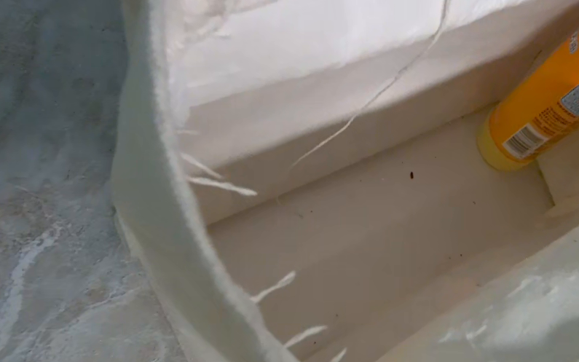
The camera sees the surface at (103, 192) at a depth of 0.318 m.
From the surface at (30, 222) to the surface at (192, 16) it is 0.227 m.
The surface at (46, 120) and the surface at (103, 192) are 0.048 m apart.
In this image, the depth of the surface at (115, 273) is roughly 0.304 m.
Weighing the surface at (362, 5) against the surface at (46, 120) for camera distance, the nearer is the surface at (362, 5).
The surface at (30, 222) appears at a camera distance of 0.304 m.
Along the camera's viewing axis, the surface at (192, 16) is 0.116 m out.
